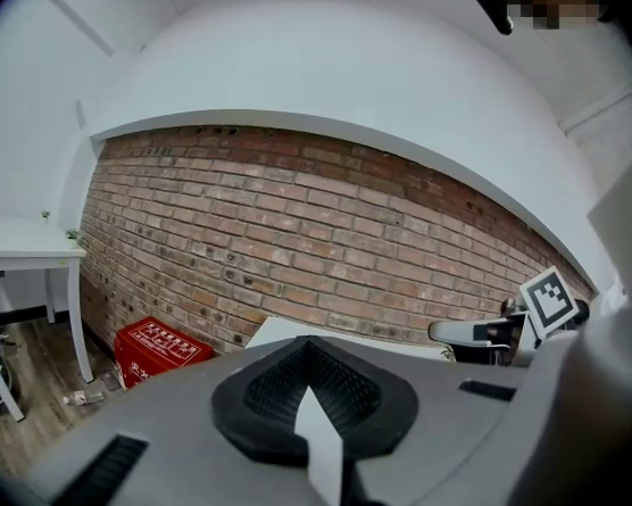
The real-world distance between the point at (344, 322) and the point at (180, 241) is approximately 72.0 cm.
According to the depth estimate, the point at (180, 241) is 58.0 cm from the camera.
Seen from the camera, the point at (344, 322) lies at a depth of 58.9 cm.
